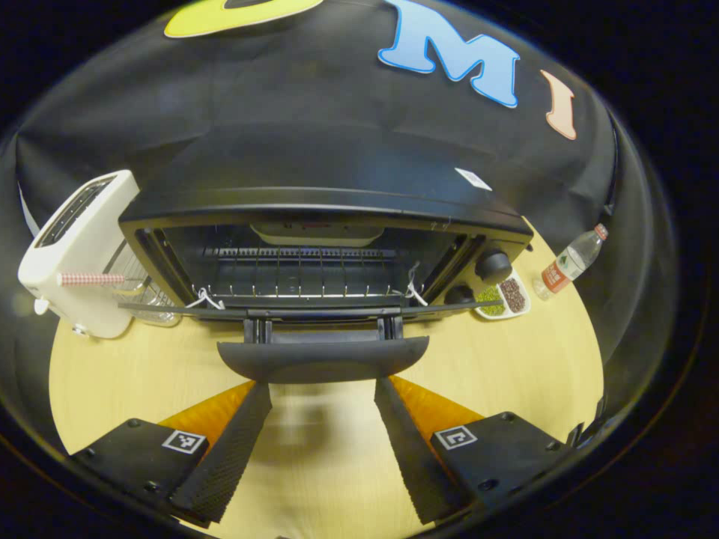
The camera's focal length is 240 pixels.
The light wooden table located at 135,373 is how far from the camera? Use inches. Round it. 6 inches.
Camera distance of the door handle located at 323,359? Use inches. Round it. 4 inches from the camera.
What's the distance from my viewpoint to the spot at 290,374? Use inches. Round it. Approximately 4 inches.
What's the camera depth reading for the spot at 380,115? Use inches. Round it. 15 inches from the camera.
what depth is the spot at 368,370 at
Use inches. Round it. 4 inches from the camera.
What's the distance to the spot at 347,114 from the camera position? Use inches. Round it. Estimated at 14 inches.
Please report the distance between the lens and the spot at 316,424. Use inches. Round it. Roughly 8 inches.
